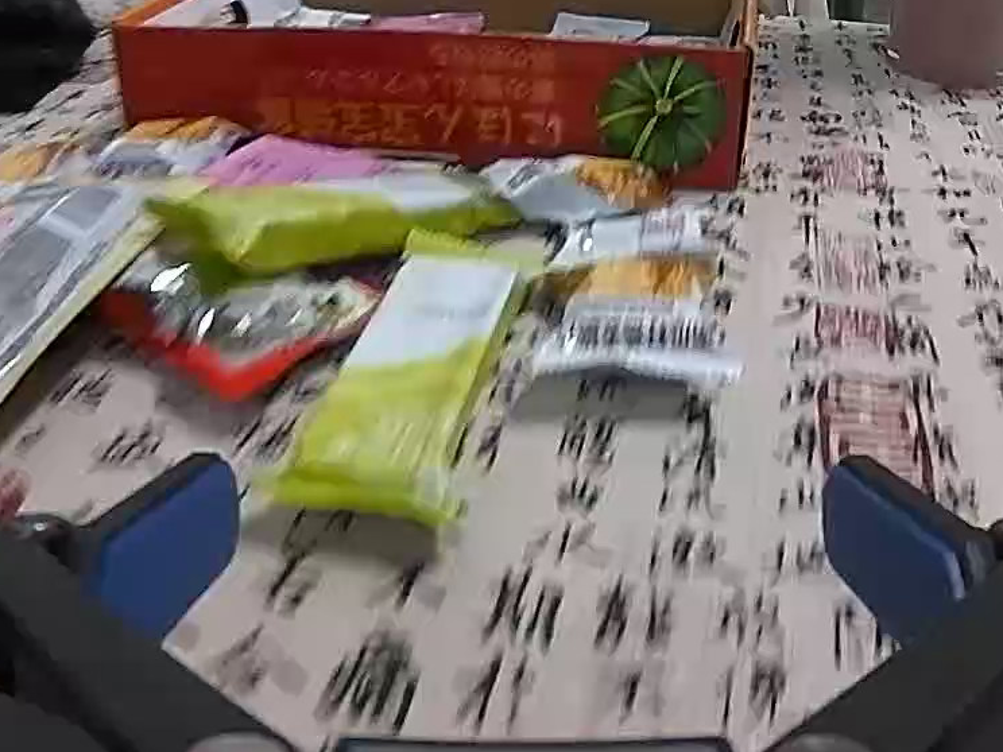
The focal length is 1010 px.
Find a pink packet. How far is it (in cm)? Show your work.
Pixel: (289, 155)
Endpoints: (216, 160), (380, 160)
Apparent size = 380 − 216 = 164 px
True size ≈ 7.4 cm
Depth = focal length × true size ÷ apparent size = 1010 × 7.4 ÷ 164 = 45.6 cm
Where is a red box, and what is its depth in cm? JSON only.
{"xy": [506, 89], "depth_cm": 44.8}
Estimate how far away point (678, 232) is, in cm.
36.4
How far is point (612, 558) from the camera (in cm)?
25.1
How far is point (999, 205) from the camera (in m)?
0.44
